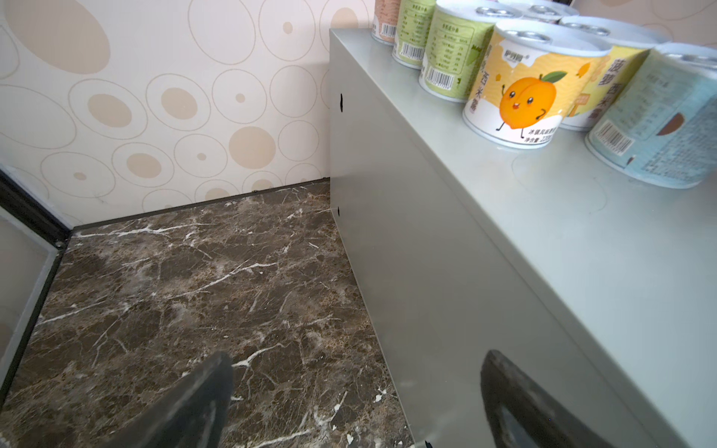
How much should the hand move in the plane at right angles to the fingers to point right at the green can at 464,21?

9.1 cm to the right, 13.4 cm up

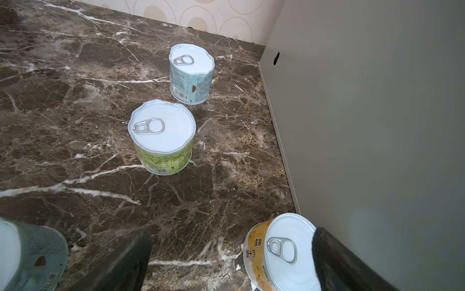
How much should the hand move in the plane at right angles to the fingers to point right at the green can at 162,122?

8.0 cm to the left, 2.2 cm up

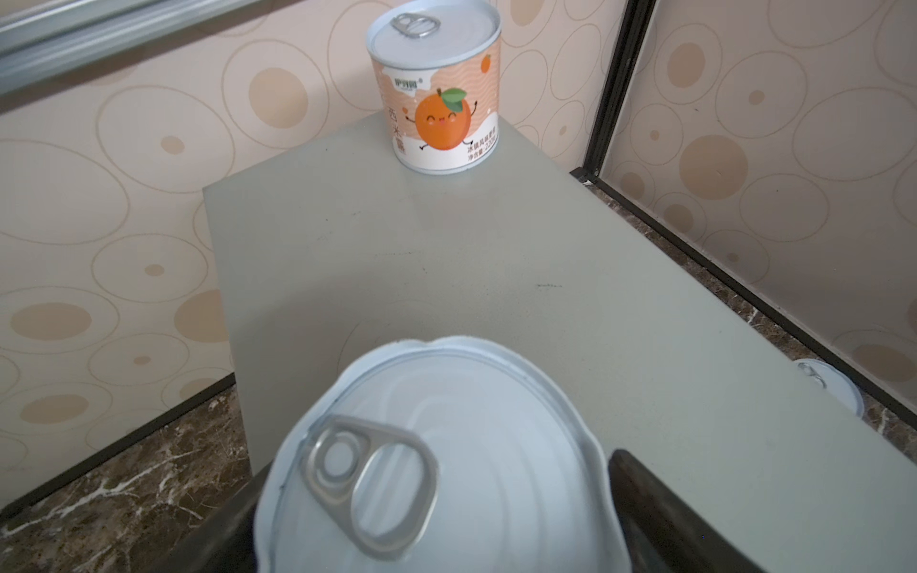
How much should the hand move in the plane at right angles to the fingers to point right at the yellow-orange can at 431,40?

1.0 cm to the left, 12.1 cm up

